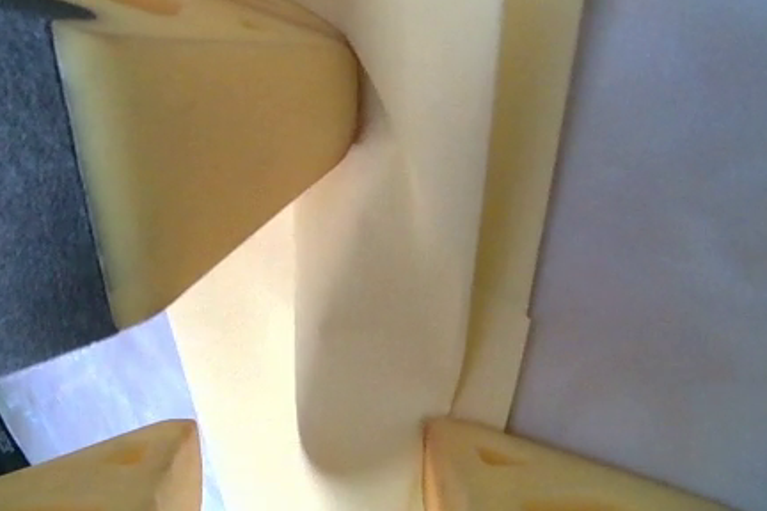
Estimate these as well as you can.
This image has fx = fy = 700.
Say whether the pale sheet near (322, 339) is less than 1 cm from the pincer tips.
Nope
